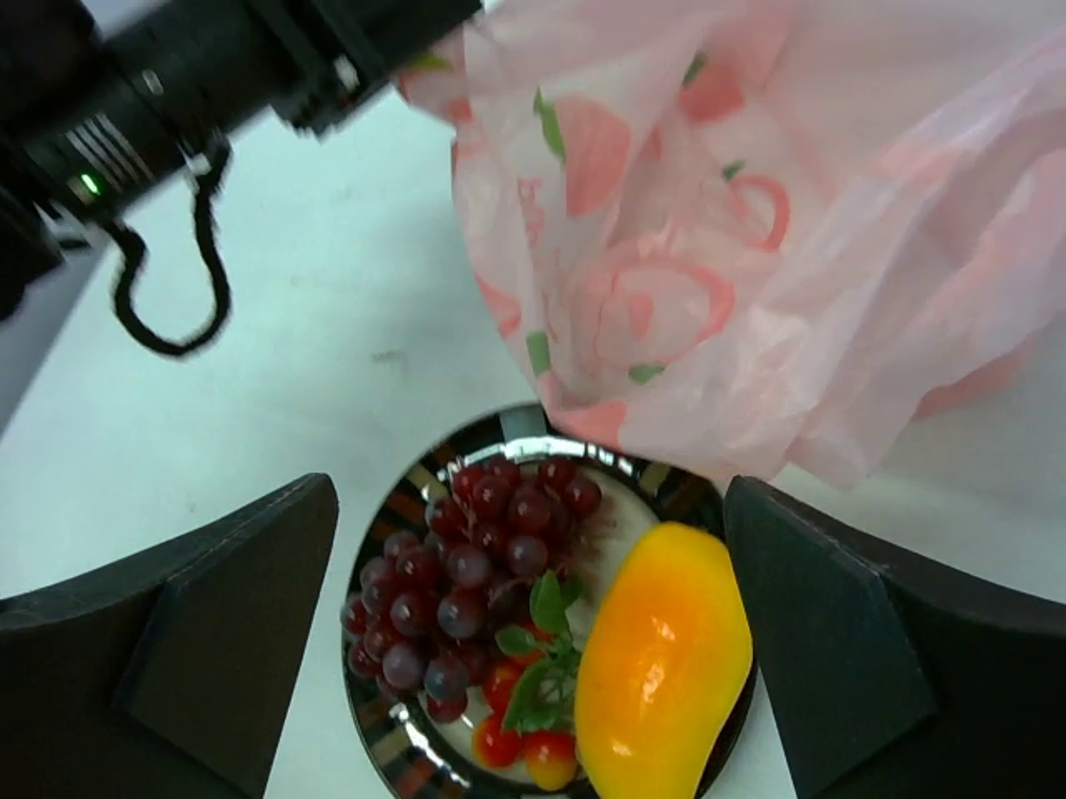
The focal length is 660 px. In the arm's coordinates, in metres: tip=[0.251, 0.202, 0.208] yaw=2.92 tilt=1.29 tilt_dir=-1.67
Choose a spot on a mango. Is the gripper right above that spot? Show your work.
Mango: at (665, 658)
Going straight down, the gripper lands at: (662, 572)
Gap right in the picture ≈ -0.001 m
Gap up in the picture ≈ -0.033 m
Picture right, in the arm's axes = (cos(yaw), sin(yaw)) = (cos(2.92), sin(2.92)) = (-0.976, 0.220)
Picture up, in the arm's axes = (-sin(yaw), cos(yaw)) = (-0.220, -0.976)
Move = gap right · picture right + gap up · picture up = -0.001 · (-0.976, 0.220) + (-0.033) · (-0.220, -0.976) = (0.008, 0.032) m
Goal = tip + move = (0.251, 0.202) + (0.008, 0.032) = (0.259, 0.234) m
Distance to move = √(0.008² + 0.032²) = 0.033 m
Lined up (within 0.02 m)? 0.033 ≥ 0.02, so no
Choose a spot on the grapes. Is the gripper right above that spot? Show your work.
Grapes: at (468, 575)
Going straight down, the gripper lands at: (662, 572)
Gap right in the picture ≈ -0.082 m
Gap up in the picture ≈ 0.002 m
Picture right, in the arm's axes = (cos(yaw), sin(yaw)) = (cos(2.92), sin(2.92)) = (-0.976, 0.220)
Picture up, in the arm's axes = (-sin(yaw), cos(yaw)) = (-0.220, -0.976)
Move = gap right · picture right + gap up · picture up = -0.082 · (-0.976, 0.220) + 0.002 · (-0.220, -0.976) = (0.080, -0.020) m
Goal = tip + move = (0.251, 0.202) + (0.080, -0.020) = (0.331, 0.182) m
Distance to move = √(0.080² + (-0.020)²) = 0.082 m
Lined up (within 0.02 m)? 0.082 ≥ 0.02, so no
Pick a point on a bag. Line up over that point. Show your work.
Bag: at (750, 250)
Going straight down, the gripper lands at: (662, 572)
Gap right in the picture ≈ 0.051 m
Gap up in the picture ≈ 0.174 m
Picture right, in the arm's axes = (cos(yaw), sin(yaw)) = (cos(2.92), sin(2.92)) = (-0.976, 0.220)
Picture up, in the arm's axes = (-sin(yaw), cos(yaw)) = (-0.220, -0.976)
Move = gap right · picture right + gap up · picture up = 0.051 · (-0.976, 0.220) + 0.174 · (-0.220, -0.976) = (-0.088, -0.159) m
Goal = tip + move = (0.251, 0.202) + (-0.088, -0.159) = (0.163, 0.043) m
Distance to move = √((-0.088)² + (-0.159)²) = 0.182 m
Lined up before the move (within 0.02 m)? 0.182 ≥ 0.02, so no
